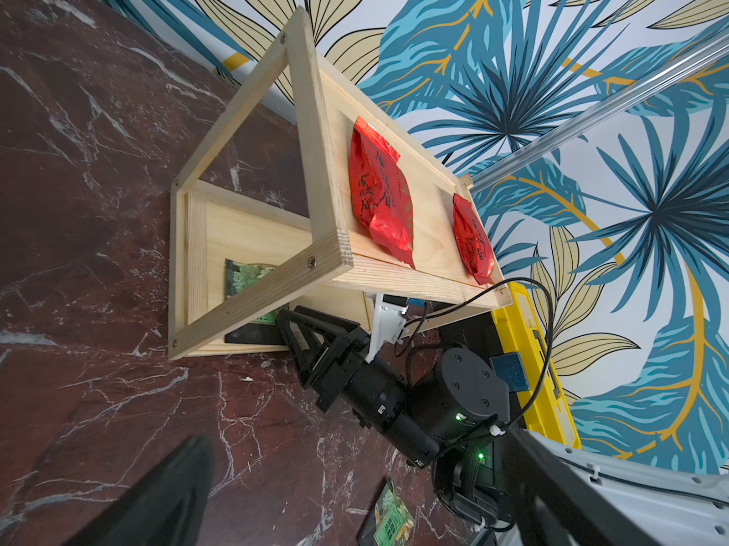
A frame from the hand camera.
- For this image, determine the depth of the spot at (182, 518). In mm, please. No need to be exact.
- 81 millimetres
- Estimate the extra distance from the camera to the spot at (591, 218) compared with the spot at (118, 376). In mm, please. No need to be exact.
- 493 millimetres
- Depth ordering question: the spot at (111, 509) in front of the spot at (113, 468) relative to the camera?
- Yes
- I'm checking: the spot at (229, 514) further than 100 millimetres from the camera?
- Yes
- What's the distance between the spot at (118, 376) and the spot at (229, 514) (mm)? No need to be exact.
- 154 millimetres
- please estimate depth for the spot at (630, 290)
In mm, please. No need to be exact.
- 681 millimetres
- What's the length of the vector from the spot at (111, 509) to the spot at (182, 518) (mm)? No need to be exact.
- 23 millimetres
